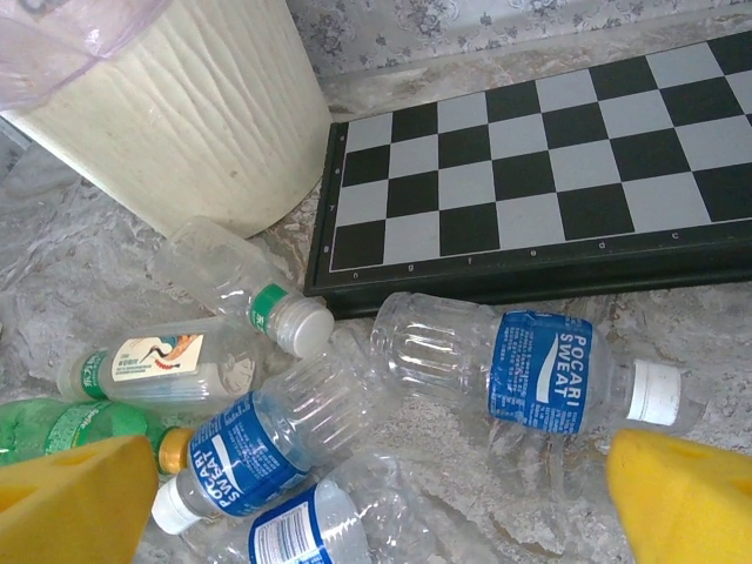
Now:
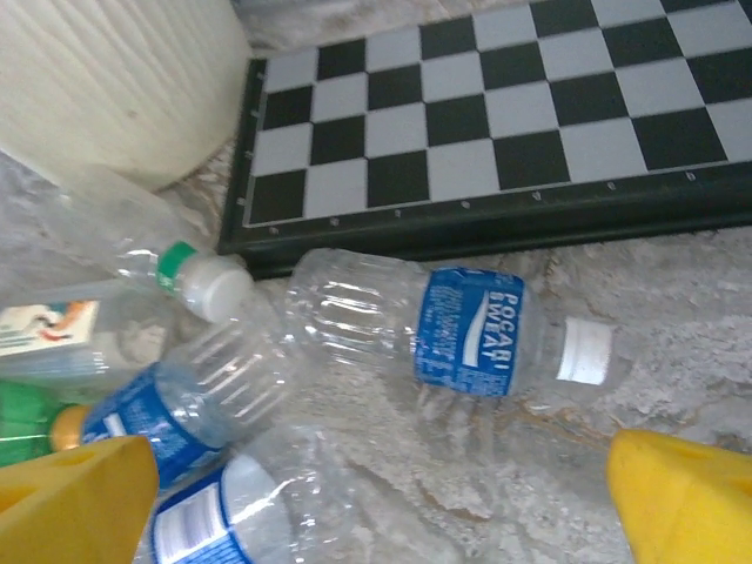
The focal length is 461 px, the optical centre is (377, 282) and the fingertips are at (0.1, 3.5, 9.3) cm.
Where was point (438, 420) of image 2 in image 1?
[509, 455]
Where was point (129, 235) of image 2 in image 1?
[228, 278]
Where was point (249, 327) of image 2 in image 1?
[337, 361]
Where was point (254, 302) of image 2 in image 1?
[340, 339]
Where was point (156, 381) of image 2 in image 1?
[255, 407]
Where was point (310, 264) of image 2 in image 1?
[391, 306]
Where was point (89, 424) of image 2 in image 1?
[197, 444]
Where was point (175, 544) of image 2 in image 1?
[272, 556]
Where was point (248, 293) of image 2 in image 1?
[330, 331]
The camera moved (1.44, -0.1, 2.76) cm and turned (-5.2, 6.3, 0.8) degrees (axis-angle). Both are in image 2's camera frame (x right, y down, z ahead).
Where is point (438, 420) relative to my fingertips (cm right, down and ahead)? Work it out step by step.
Match in image 1: (509, 455)
Lens distortion: small
Corrected for the turn = (509, 455) rotated by (5.2, -6.3, -0.8) degrees = (455, 404)
Parallax in x = 455 − 438 = 17 px
Pixels from centre = 455 − 377 = 78 px
Depth = (focal length × move right − pixels from centre × move ahead) / parallax = (461 × 1.44 − 78 × 2.76) / 17 = (663.84 − 215.28) / 17 = 448.56 / 17 = 26.4 cm
Right of the camera = (x − centre x) × depth / focal length = (438 − 377) × 26.4 / 461 = 3.5 cm
Down from the camera = (y − centre y) × depth / focal length = (420 − 282) × 26.4 / 461 = 7.9 cm
Offset = (right, down, depth) − fingertips = (3.5, 7.9, 26.4) − (0.1, 3.5, 9.3) = (3.4, 4.4, 17.1) cm
If I closed now, would that point be between the fingertips? no
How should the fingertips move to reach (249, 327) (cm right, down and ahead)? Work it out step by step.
Match in image 1: (337, 361)
Lens distortion: small
Corrected for the turn = (337, 361) rotated by (5.2, -6.3, -0.8) degrees = (287, 320)
Parallax in x = 287 − 249 = 38 px
Pixels from centre = 287 − 377 = -90 px
Depth = (focal length × move right − pixels from centre × move ahead) / parallax = (461 × 1.44 − (-90) × 2.76) / 38 = (663.84 − (-248.4)) / 38 = 912.24 / 38 = 24.0 cm
Right of the camera = (x − centre x) × depth / focal length = (249 − 377) × 24.0 / 461 = -6.7 cm
Down from the camera = (y − centre y) × depth / focal length = (327 − 282) × 24.0 / 461 = 2.3 cm
Offset = (right, down, depth) − fingertips = (-6.7, 2.3, 24.0) − (0.1, 3.5, 9.3) = (-6.8, -1.2, 14.7) cm
If I closed now, would that point be between the fingertips? no
